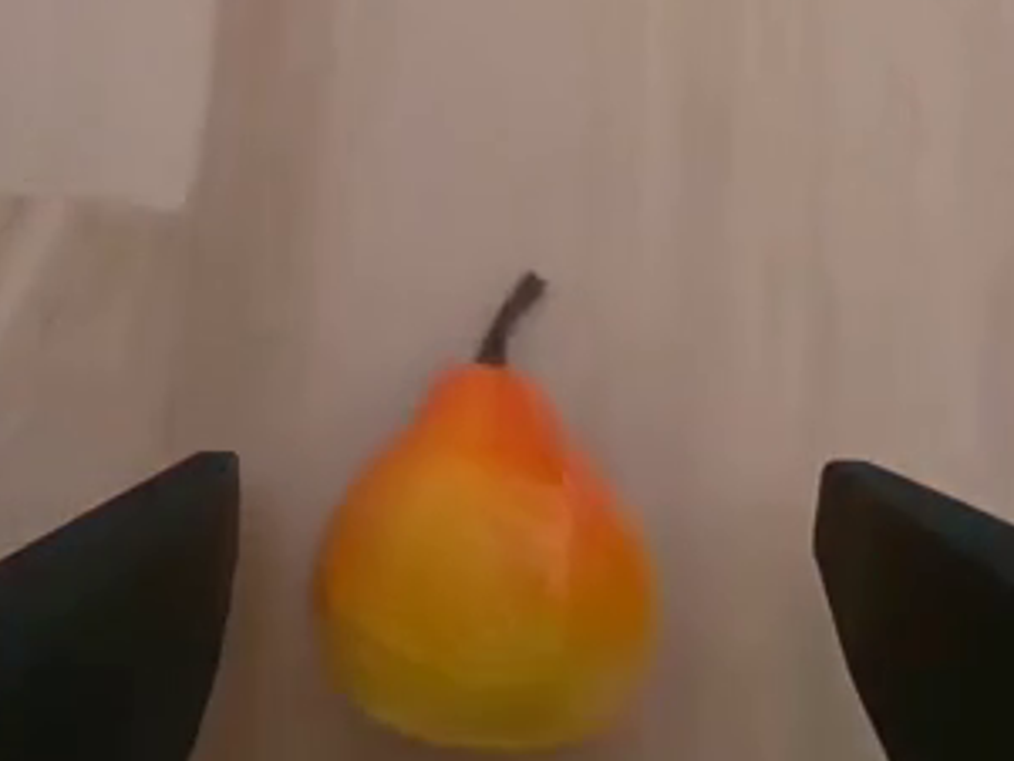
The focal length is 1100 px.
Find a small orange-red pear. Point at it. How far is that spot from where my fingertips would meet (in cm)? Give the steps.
Where the fingertips would meet: at (551, 497), depth ≈ 10.9 cm
Small orange-red pear: at (486, 560), depth ≈ 9.3 cm
Forward = object depth − fingertip depth = 9.3 − 10.9 = -1.6 cm
Right of the fingertips ≈ -0.7 cm
Down from the fingertips ≈ 0.3 cm
Straight-line distance = √(forward² + right² + down²) = √((-1.6)² + (-0.7)² + 0.3²) = 1.8 cm
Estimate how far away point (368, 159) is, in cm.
13.1
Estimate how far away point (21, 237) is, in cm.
12.7
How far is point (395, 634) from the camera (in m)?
0.094
